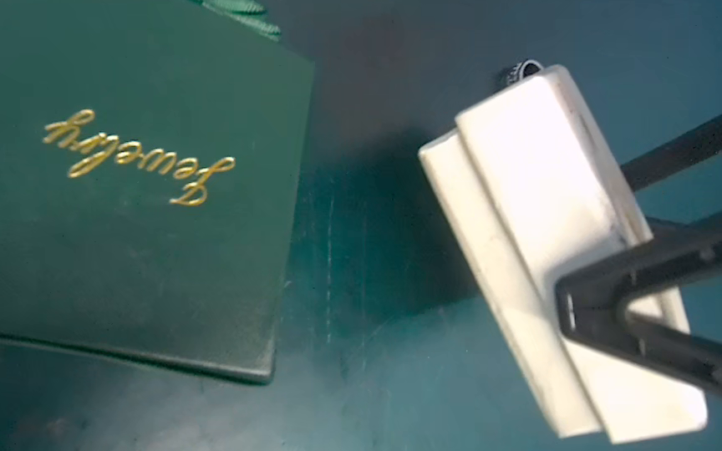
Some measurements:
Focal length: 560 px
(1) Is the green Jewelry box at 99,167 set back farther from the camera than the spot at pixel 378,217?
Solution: Nope
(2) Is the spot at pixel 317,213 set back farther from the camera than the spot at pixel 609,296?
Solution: Yep
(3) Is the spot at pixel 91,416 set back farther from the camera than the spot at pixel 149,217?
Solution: Yep
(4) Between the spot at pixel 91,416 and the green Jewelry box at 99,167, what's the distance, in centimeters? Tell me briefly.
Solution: Estimated: 6.6 centimeters.
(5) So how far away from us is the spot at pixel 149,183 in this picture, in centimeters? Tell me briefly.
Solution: Close to 12.0 centimeters.
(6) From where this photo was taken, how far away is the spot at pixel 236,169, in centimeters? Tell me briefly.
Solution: Estimated at 13.5 centimeters.
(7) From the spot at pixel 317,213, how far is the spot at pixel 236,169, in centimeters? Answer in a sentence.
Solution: I get 5.8 centimeters.
